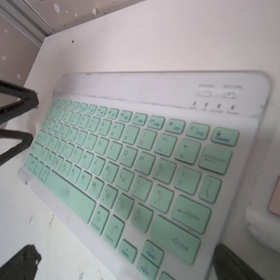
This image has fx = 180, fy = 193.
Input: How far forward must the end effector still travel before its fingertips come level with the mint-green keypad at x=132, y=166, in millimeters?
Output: 63 mm
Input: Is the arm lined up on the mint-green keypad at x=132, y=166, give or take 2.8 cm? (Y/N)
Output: Y
